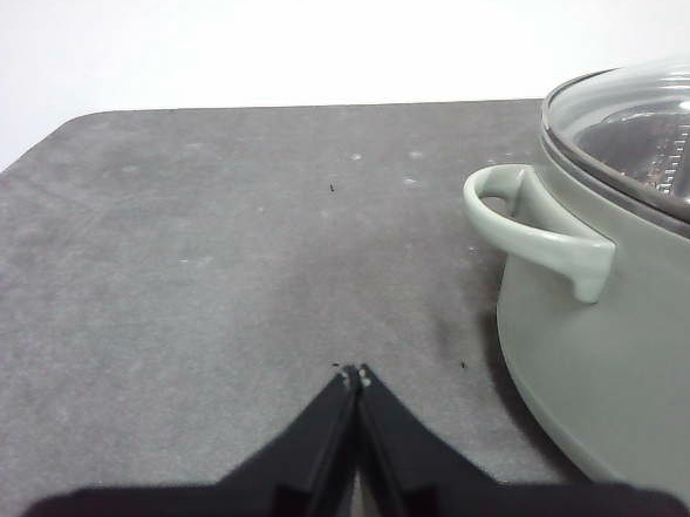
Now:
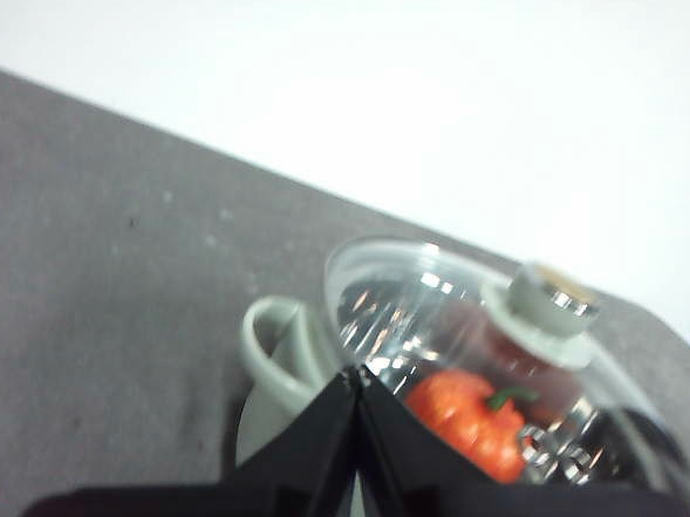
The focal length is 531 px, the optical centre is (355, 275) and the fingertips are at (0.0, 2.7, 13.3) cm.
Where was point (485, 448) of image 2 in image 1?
out of view
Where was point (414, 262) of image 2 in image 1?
[662, 86]
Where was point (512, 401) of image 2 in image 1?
out of view
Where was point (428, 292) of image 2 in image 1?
out of view
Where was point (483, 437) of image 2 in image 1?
out of view
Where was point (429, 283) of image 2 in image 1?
out of view
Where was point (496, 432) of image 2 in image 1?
out of view
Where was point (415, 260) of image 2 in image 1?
[663, 84]
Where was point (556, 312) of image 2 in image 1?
out of view
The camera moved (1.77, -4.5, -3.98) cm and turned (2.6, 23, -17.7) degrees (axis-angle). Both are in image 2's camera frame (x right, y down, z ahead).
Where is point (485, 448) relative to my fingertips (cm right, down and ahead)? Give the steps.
In image 1: out of view, so can't triangulate
Depth by eye ≈ 30.1 cm
Right of the camera = (x - centre x) * depth / focal length = (485 - 355) * 30.1 / 531 = 7.4 cm
Down from the camera = (y - centre y) * depth / focal length = (448 - 275) * 30.1 / 531 = 9.8 cm
From the fingertips = (right, down, depth) - fingertips = (7.4, 9.8, 30.1) - (0.0, 2.7, 13.3) = (7.4, 7.1, 16.8) cm
Is that point where the fingertips would close? no
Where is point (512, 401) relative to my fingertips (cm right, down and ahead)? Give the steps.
In image 1: out of view, so can't triangulate
Depth by eye ≈ 32.7 cm
Right of the camera = (x - centre x) * depth / focal length = (512 - 355) * 32.7 / 531 = 9.7 cm
Down from the camera = (y - centre y) * depth / focal length = (401 - 275) * 32.7 / 531 = 7.8 cm
From the fingertips = (right, down, depth) - fingertips = (9.7, 7.8, 32.7) - (0.0, 2.7, 13.3) = (9.7, 5.1, 19.4) cm
Is that point where the fingertips would close? no
